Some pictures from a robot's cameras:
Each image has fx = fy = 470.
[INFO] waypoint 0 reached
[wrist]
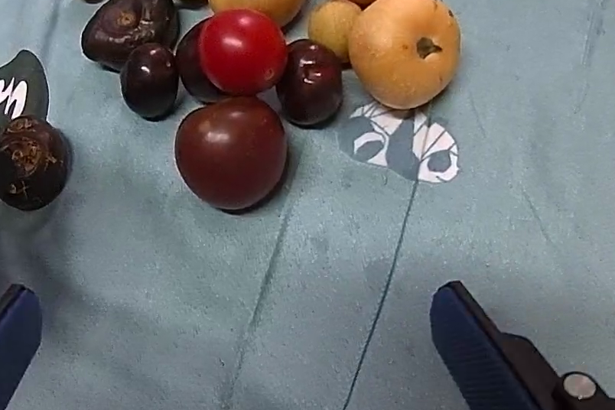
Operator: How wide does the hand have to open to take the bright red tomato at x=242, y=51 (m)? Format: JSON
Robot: {"answer_m": 0.030}
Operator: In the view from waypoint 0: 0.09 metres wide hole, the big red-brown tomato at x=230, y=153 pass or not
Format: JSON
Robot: {"answer": true}
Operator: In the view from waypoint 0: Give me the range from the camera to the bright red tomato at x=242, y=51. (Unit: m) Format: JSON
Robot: {"answer_m": 0.153}
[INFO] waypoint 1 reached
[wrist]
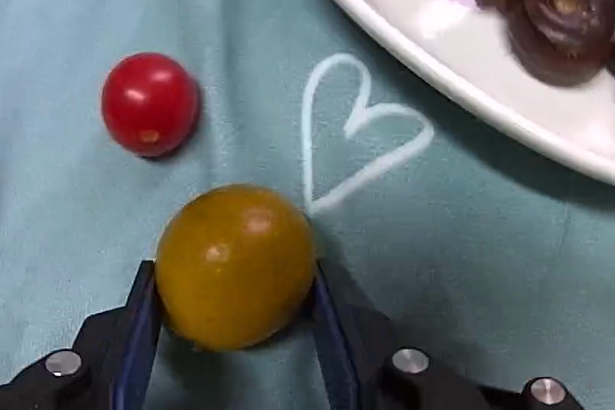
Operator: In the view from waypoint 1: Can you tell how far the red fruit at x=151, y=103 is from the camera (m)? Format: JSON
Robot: {"answer_m": 0.131}
